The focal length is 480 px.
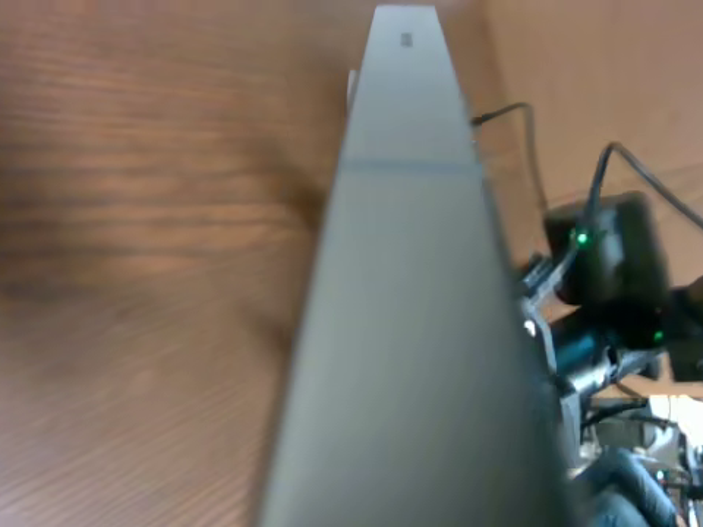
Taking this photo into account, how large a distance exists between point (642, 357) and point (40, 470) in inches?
13.51

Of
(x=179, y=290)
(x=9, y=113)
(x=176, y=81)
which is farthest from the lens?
(x=176, y=81)

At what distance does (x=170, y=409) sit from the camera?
0.284 metres

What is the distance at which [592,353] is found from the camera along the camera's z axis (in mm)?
292

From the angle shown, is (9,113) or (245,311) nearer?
(9,113)

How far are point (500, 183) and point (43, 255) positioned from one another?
2.255 feet

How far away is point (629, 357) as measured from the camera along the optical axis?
296 mm

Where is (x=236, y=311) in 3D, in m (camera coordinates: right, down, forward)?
(-0.077, 0.032, 0.331)

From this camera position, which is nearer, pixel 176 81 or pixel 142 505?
pixel 142 505

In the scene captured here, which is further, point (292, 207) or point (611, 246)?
point (292, 207)

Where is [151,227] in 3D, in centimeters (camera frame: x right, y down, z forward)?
(-11.8, -2.1, 29.2)

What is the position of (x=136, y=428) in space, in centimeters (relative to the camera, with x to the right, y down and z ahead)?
(-11.6, 8.9, 26.7)

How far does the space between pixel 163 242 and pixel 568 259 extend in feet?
0.842

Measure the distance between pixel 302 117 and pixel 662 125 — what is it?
67.2cm

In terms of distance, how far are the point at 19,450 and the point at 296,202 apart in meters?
0.239

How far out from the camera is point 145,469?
0.267 m

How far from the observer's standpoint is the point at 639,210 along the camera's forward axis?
28.4cm

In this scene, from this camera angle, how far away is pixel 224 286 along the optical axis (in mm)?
326

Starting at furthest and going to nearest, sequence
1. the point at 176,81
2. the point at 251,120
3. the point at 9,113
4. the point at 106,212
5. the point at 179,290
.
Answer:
the point at 251,120, the point at 176,81, the point at 179,290, the point at 106,212, the point at 9,113

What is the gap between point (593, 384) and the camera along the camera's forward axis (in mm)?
290

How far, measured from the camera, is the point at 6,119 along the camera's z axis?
24.3 cm

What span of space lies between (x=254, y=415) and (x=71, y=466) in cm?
11.2

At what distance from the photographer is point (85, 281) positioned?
0.259m
